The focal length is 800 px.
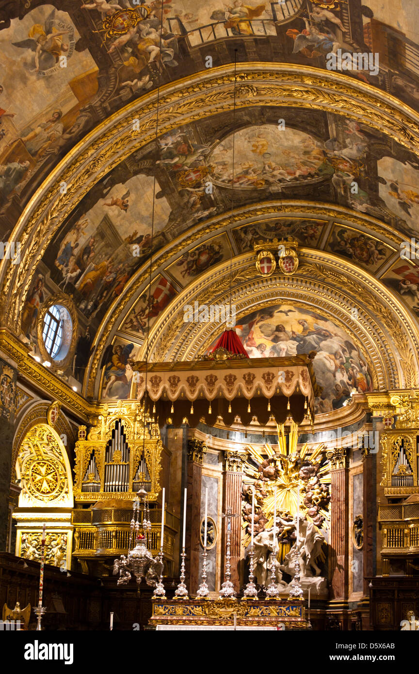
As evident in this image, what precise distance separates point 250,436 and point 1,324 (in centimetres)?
1016

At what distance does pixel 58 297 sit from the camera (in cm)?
1855

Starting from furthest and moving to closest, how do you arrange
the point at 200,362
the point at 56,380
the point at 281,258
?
the point at 281,258, the point at 56,380, the point at 200,362

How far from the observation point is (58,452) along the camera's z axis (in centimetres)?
1928

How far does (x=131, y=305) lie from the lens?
69.3 ft

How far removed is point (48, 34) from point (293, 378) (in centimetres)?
742

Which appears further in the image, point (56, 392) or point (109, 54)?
point (56, 392)

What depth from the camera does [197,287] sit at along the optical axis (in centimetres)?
2191

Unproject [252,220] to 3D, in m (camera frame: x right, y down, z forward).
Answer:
(1.14, -3.05, 21.06)

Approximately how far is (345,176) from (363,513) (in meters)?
8.31

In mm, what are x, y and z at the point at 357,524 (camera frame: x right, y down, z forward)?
(3905, 4940, 21172)

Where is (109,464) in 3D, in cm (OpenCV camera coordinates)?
(-242, 311, 1955)

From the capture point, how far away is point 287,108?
17.4 meters

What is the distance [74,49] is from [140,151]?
3.44 meters

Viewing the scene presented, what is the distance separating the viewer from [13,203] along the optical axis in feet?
51.8

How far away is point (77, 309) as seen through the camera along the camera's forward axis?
64.0 ft

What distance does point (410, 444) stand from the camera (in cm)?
1905

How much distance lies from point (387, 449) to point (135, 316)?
7286 millimetres

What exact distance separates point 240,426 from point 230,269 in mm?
4814

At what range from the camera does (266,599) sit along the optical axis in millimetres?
13156
